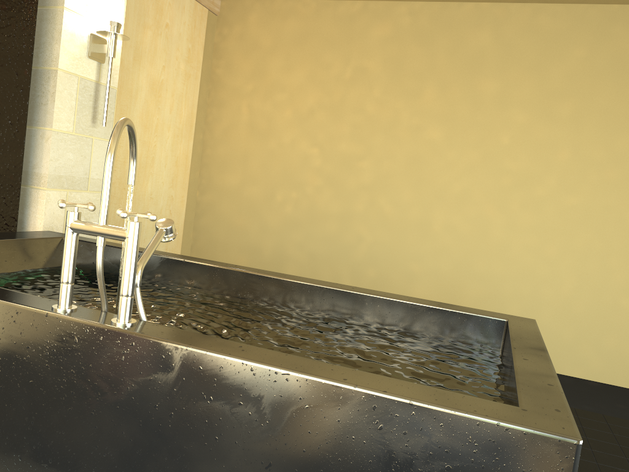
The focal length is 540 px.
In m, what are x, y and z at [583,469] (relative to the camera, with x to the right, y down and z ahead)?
(1.22, 1.10, 2.47)

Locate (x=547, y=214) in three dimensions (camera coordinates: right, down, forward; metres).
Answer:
(1.71, -0.09, 3.99)

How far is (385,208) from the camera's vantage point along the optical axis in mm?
4363

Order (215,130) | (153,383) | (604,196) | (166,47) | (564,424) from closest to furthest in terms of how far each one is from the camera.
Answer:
(564,424), (153,383), (604,196), (166,47), (215,130)

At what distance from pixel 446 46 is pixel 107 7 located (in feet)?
8.06

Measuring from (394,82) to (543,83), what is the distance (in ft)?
3.59

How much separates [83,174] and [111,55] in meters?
0.67

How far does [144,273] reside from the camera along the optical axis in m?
2.27

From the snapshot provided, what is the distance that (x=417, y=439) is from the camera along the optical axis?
959 millimetres

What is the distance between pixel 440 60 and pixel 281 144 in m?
1.45

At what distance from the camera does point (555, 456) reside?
0.89 meters

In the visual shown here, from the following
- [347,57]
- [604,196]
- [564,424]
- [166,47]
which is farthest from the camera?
[347,57]

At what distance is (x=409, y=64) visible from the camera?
14.0 feet

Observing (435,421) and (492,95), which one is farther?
(492,95)

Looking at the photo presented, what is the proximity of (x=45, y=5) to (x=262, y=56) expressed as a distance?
211 cm

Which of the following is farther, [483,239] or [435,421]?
[483,239]

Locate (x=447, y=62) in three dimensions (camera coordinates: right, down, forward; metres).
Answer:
(1.02, -1.27, 4.19)

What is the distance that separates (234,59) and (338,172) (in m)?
1.38

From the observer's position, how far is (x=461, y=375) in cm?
153

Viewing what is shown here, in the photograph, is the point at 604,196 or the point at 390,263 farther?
the point at 390,263

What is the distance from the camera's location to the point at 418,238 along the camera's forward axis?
4.28 m

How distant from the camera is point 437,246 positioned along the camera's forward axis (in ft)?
13.9

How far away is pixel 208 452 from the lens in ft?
3.57
